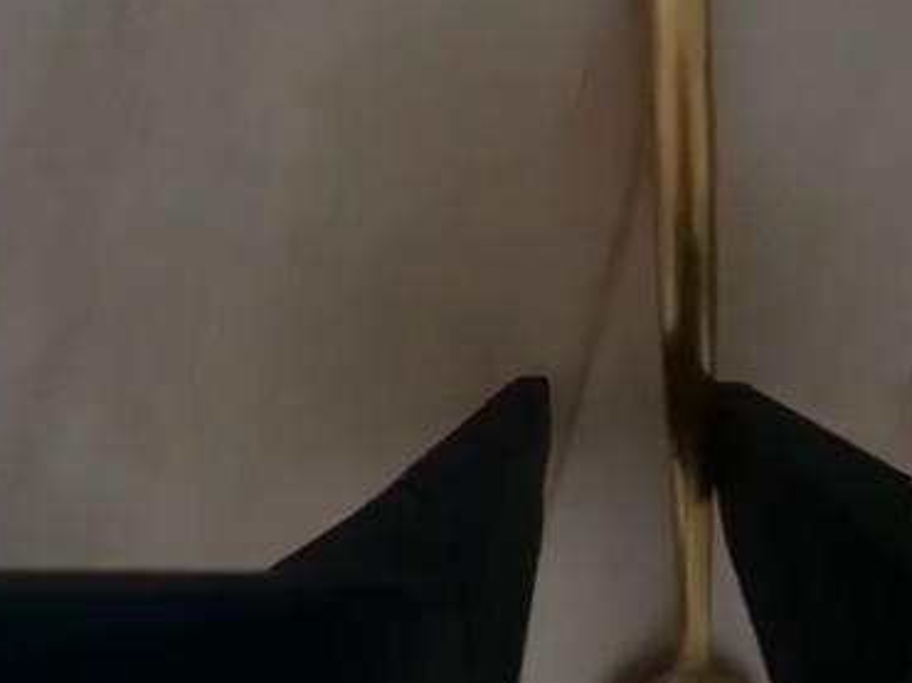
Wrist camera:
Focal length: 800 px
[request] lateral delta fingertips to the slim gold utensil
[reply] right by 0.4 cm
